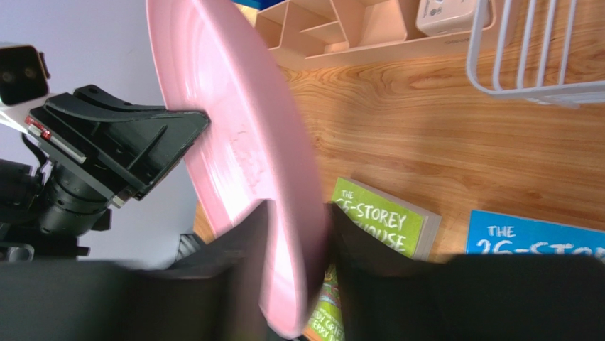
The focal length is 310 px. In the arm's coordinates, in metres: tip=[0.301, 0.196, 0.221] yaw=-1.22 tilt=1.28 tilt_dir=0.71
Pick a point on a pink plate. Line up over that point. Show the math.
Pink plate: pixel (198, 79)
Spot straight below the gripper: (473, 220)
Gap right in the image ~ -0.075 m
Gap up in the image ~ 0.090 m
Image right, in the arm's axes = (cos(yaw), sin(yaw)) = (cos(-1.22), sin(-1.22)) = (0.344, -0.939)
Image up, in the arm's axes = (-sin(yaw), cos(yaw)) = (0.939, 0.344)
Move = gap right * image right + gap up * image up = -0.075 * (0.344, -0.939) + 0.090 * (0.939, 0.344) = (0.059, 0.101) m
Goal = tip + move = (0.301, 0.196) + (0.059, 0.101) = (0.360, 0.297) m
Distance to move = sqrt(0.059**2 + 0.101**2) = 0.117 m
Already lined up (within 0.02 m)? 0.117 >= 0.02, so no
